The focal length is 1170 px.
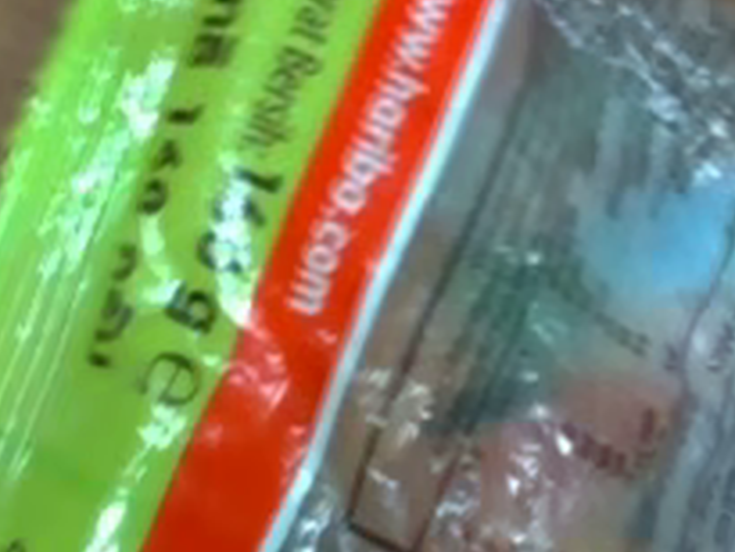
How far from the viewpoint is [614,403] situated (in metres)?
0.101

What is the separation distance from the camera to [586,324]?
3.97 inches

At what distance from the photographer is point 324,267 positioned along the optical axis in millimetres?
91

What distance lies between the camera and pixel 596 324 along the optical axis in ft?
0.332

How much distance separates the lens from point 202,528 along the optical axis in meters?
0.086

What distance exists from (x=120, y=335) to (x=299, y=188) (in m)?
0.018

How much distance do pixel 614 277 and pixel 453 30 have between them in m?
0.025

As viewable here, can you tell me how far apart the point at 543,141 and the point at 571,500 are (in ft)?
0.097

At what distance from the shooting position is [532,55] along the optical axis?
101 mm

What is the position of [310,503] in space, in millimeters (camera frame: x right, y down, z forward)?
(-5, 18, 89)

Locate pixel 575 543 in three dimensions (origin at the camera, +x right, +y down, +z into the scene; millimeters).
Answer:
(17, 22, 99)

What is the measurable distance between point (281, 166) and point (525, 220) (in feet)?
0.070

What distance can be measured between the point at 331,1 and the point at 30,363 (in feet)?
0.122

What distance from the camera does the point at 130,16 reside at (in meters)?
0.096

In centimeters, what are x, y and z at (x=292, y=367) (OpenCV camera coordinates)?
(-0.6, 0.7, 8.9)

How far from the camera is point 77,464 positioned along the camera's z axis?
0.086 meters

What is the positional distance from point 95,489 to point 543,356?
3.8cm

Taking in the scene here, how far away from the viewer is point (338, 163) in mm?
92
